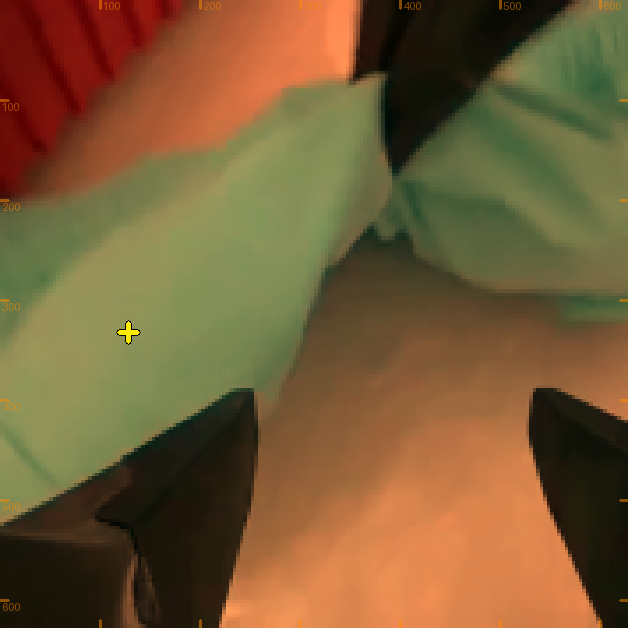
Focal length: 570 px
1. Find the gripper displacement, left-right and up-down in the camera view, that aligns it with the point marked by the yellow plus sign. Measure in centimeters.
left: 6.6 / up: 0.2
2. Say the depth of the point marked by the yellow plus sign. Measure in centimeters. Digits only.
14.9
